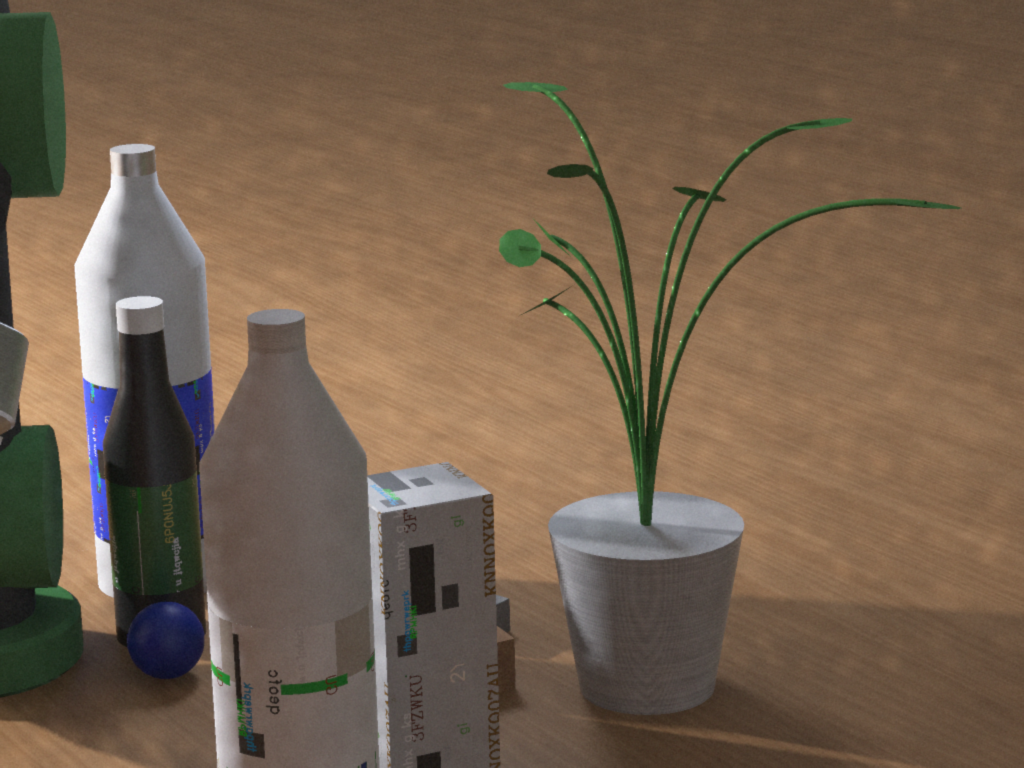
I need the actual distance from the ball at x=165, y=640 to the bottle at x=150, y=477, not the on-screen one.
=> 11 centimetres
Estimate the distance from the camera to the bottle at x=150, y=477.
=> 169 centimetres
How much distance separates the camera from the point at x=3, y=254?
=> 164 centimetres
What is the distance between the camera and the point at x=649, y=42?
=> 389 centimetres
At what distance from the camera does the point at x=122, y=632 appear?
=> 173 centimetres
